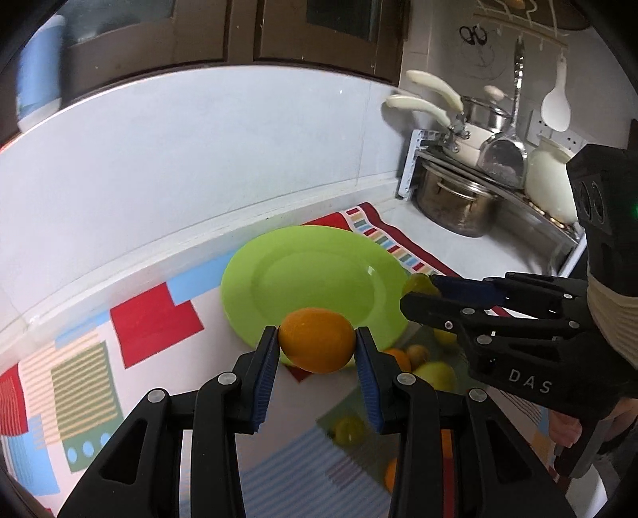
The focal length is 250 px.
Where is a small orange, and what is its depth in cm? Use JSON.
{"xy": [318, 338], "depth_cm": 10.6}
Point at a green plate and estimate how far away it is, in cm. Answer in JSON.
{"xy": [289, 268], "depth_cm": 30.7}
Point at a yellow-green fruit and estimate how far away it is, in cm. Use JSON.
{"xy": [439, 375], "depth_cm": 16.9}
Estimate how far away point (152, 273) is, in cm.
24.8
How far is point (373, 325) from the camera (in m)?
0.249
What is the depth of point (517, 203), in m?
0.313
